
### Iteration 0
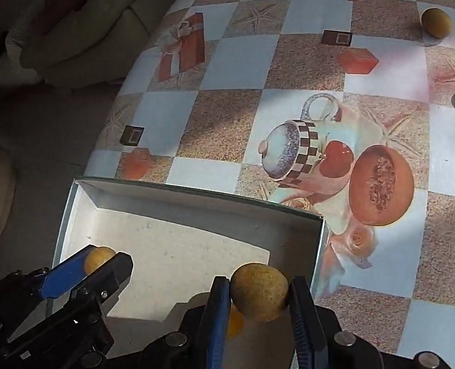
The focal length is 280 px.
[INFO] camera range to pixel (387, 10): 19.6 centimetres
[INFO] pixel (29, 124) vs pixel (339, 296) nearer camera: pixel (339, 296)

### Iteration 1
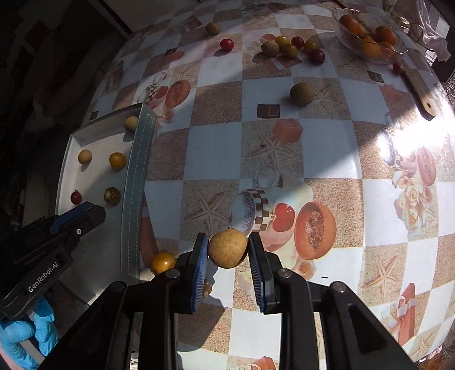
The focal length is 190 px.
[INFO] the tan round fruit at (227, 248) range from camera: 10.8 centimetres
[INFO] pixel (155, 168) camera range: 21.8 centimetres
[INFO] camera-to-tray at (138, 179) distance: 20.3 centimetres
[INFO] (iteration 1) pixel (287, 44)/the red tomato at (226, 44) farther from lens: the red tomato at (226, 44)

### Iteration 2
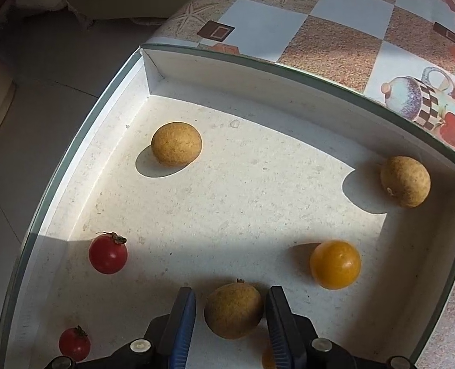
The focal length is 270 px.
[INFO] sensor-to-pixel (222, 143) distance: 15.5 centimetres
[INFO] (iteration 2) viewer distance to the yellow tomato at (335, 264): 10.2 centimetres
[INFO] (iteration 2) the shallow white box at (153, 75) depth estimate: 17.8 centimetres
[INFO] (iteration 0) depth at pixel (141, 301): 19.7 centimetres
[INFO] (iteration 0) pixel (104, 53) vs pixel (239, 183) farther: pixel (104, 53)
